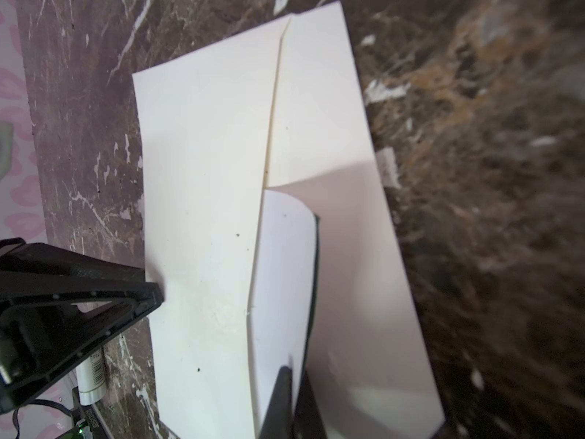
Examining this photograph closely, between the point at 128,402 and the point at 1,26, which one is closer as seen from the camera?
the point at 128,402

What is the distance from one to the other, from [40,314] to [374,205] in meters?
0.173

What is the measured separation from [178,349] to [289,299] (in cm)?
10.7

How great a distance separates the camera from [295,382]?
0.260 feet

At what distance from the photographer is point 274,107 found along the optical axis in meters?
0.092

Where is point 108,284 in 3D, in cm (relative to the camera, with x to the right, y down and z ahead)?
(-10.3, 3.4, 13.6)

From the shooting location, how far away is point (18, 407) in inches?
4.73

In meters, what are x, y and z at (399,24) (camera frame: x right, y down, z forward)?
(0.028, -0.048, 0.065)

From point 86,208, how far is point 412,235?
332 millimetres

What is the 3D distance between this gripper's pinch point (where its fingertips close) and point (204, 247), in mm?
67

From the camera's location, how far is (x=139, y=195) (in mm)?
179

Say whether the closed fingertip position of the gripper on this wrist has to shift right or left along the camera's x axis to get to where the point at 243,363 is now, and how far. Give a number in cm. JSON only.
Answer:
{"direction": "left", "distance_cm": 2.2}

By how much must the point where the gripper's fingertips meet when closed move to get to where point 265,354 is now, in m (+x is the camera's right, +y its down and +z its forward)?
(-0.010, 0.005, 0.014)

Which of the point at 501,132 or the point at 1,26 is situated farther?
the point at 1,26

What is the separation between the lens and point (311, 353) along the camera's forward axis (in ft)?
0.304

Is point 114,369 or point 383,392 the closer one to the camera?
point 383,392

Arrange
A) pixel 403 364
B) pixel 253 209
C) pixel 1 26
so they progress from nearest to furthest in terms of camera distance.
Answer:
1. pixel 403 364
2. pixel 253 209
3. pixel 1 26

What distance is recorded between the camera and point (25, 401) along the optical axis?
0.122m

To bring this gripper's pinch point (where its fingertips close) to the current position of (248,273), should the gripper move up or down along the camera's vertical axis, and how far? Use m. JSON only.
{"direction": "up", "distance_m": 0.028}

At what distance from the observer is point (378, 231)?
0.074 m

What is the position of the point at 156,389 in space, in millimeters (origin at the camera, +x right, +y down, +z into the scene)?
(-108, 126, 194)

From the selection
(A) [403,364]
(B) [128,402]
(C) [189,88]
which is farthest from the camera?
(B) [128,402]

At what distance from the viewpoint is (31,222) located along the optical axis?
505mm

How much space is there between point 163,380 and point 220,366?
8.5 centimetres

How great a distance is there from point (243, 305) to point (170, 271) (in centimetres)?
6.9

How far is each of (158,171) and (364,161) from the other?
132mm

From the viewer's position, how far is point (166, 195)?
0.149 meters
